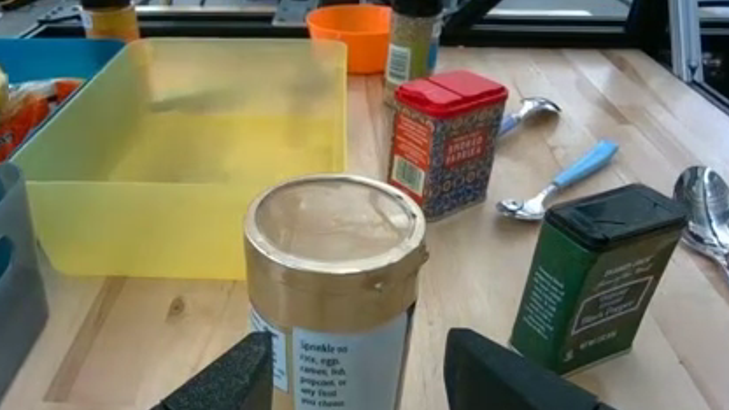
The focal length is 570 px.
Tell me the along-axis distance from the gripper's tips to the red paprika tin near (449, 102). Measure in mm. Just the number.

254

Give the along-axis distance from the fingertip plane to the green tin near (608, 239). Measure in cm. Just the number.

11.8

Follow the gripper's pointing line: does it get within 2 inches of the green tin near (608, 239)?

no

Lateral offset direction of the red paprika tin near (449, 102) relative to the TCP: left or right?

right

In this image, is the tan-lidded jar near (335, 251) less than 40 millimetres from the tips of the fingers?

no

